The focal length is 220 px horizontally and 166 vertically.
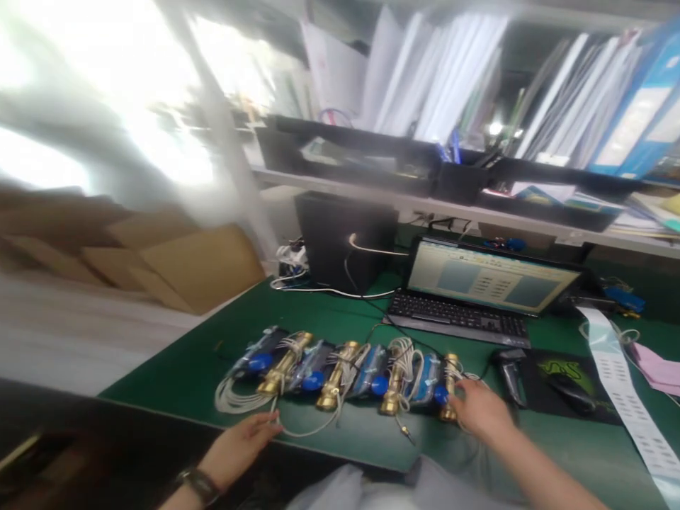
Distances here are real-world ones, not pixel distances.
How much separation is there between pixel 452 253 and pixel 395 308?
29.3cm

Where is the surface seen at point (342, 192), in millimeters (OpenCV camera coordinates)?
(8, -184, 525)

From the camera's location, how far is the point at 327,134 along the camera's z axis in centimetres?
45.1

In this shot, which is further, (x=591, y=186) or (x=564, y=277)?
(x=564, y=277)

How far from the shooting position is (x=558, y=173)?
32.5cm

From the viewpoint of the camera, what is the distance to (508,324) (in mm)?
558

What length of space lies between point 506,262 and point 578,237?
0.553ft

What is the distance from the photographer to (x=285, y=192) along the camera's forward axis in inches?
24.77

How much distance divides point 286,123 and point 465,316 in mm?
745

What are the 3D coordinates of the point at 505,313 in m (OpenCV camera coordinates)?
(0.508, 0.252, 0.589)

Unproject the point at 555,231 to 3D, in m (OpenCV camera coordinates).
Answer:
(0.433, -0.066, 0.350)

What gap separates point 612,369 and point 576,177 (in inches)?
27.44

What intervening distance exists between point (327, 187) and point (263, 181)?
161mm

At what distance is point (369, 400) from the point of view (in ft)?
1.613

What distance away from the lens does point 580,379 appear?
0.415 meters

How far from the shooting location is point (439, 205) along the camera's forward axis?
16.84 inches

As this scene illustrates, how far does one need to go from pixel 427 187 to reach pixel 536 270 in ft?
1.258

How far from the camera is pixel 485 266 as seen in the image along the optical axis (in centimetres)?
50.1

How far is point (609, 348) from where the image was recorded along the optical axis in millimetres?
433
